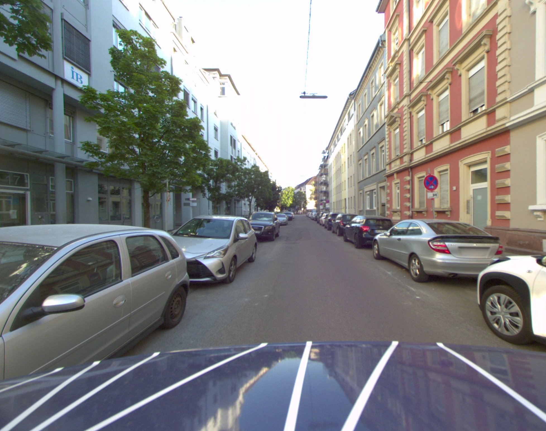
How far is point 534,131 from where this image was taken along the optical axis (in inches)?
246

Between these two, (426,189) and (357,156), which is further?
(357,156)

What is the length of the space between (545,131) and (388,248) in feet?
17.6

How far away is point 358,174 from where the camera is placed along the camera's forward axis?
1125 inches

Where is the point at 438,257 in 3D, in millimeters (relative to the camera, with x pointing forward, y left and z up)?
(4583, -3300, -823)

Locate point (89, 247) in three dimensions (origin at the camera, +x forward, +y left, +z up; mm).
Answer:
(2925, 1838, -328)

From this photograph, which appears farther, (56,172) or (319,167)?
(319,167)

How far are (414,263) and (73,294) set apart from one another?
5617 millimetres

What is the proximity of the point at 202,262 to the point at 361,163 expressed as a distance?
2514 centimetres

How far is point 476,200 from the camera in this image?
9035 mm

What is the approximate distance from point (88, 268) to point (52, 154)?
10884 millimetres

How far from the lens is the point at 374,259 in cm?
796

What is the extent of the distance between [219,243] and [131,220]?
40.6ft

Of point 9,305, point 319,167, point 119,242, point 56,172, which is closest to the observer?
point 9,305

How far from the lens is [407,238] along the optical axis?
5902 millimetres

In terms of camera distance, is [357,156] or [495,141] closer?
[495,141]

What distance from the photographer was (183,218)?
25121 millimetres

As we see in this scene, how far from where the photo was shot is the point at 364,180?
1000 inches

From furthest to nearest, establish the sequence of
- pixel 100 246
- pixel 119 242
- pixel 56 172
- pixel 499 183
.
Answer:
pixel 56 172, pixel 499 183, pixel 119 242, pixel 100 246

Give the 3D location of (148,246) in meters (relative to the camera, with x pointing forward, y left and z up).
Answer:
(3.57, 1.56, -0.40)

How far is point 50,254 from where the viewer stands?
8.52 feet

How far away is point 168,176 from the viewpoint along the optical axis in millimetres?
10778

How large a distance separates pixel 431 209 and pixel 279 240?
8783 mm
